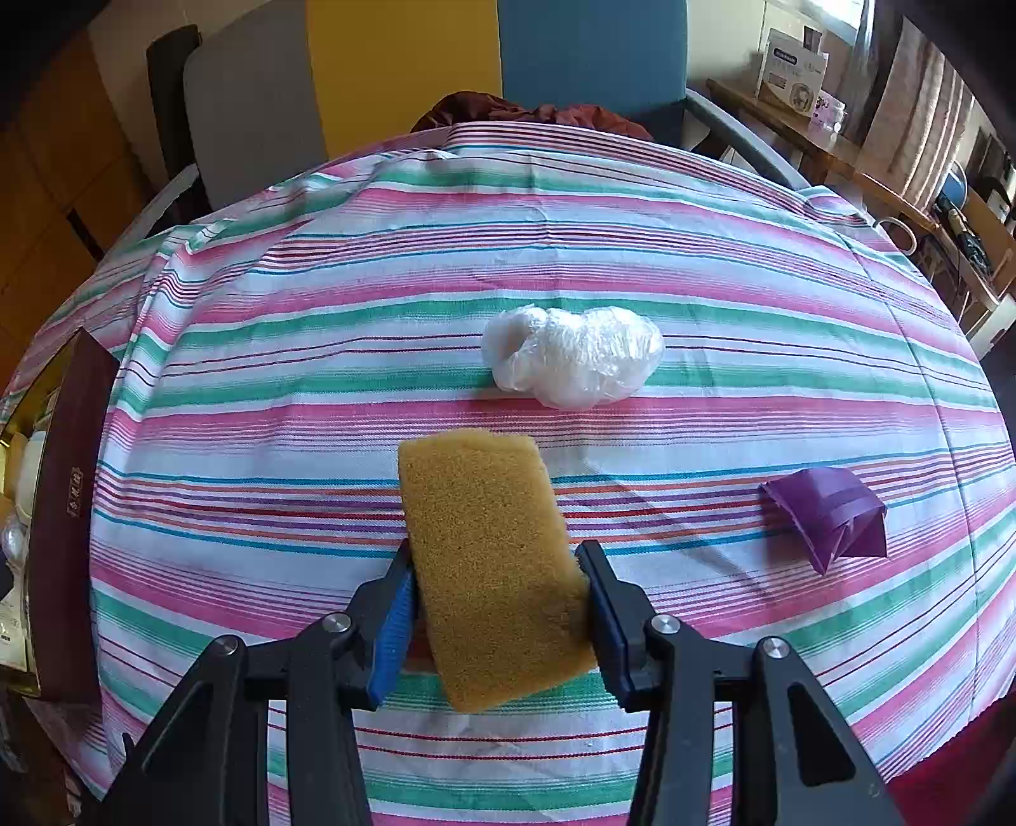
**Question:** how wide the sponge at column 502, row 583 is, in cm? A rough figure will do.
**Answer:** 4

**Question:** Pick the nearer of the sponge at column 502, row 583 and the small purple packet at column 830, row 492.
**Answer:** sponge

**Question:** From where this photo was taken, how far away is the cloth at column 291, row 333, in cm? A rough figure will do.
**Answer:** 20

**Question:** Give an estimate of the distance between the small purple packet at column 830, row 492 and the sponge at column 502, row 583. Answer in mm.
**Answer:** 141

